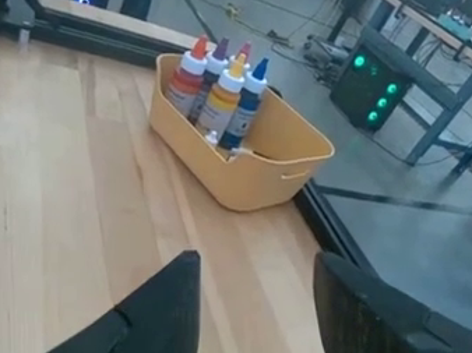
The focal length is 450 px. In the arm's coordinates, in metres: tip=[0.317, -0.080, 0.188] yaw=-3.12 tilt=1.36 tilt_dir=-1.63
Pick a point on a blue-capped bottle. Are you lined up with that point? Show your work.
Blue-capped bottle: pixel (254, 78)
Where the gripper would land if lowered vertically: below the image
Offset right in the image ≈ 0.062 m
Offset up in the image ≈ 0.435 m
Image right, in the arm's axes = (cos(yaw), sin(yaw)) = (cos(-3.12), sin(-3.12)) = (-1.000, -0.022)
Image up, in the arm's axes = (-sin(yaw), cos(yaw)) = (0.022, -1.000)
Move = offset right * image right + offset up * image up = 0.062 * (-1.000, -0.022) + 0.435 * (0.022, -1.000) = (-0.052, -0.436) m
New position = tip + move = (0.317, -0.080) + (-0.052, -0.436) = (0.265, -0.516) m
Length of the move = sqrt((-0.052)^2 + (-0.436)^2) = 0.439 m
Lined up (within 0.02 m)? 0.439 >= 0.02, so no
